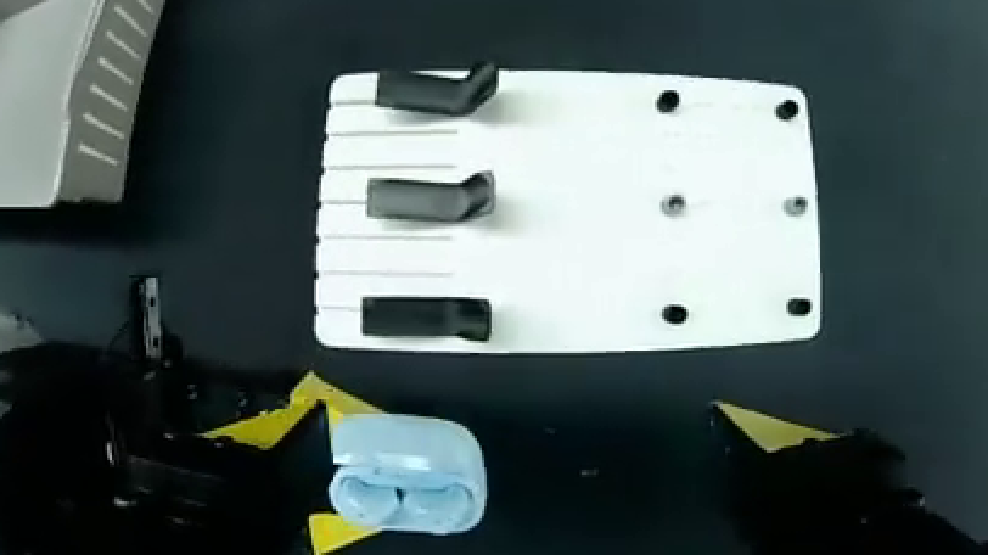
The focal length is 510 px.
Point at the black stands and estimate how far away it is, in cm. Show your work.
Pixel: (434, 195)
Endpoints: (368, 203), (495, 195)
Apparent span = √((495 − 368)² + (203 − 195)²) = 127 px
True span ≈ 6.6 cm
Distance from the camera = focal length × true span / apparent span = 510 × 6.6 / 127 = 26.5 cm
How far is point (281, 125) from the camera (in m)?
0.30
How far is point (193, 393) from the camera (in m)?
0.15
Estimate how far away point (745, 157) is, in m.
0.28
